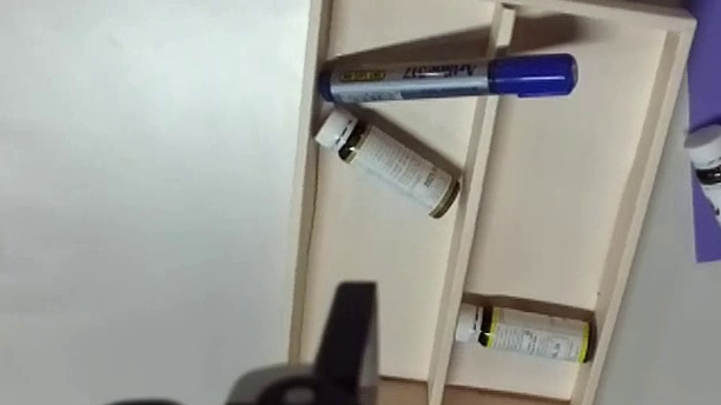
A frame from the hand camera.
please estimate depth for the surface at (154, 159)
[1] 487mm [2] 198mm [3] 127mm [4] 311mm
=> 1
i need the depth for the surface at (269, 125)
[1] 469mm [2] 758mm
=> 1
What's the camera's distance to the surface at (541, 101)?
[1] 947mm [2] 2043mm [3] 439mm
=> 3
